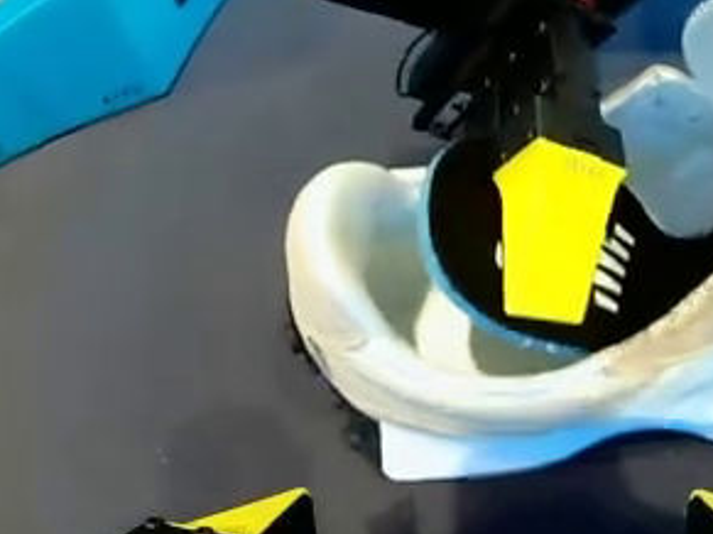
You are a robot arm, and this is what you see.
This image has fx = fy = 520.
Along the camera's viewing axis, pixel (x=505, y=126) is 12.9 cm out.
Looking through the camera, pixel (x=706, y=471) is about 15.9 cm away.
distance from pixel (x=505, y=126) to pixel (x=354, y=79) is roughly 24.2 cm
Pixel (x=258, y=361) is at a depth of 25.1 cm.
Pixel (x=180, y=415) has a depth from the camera of 25.0 cm.
Of pixel (x=89, y=466) and pixel (x=354, y=79), the camera is farther from pixel (x=354, y=79).
Pixel (x=486, y=13) has a depth from the camera of 14.4 cm.
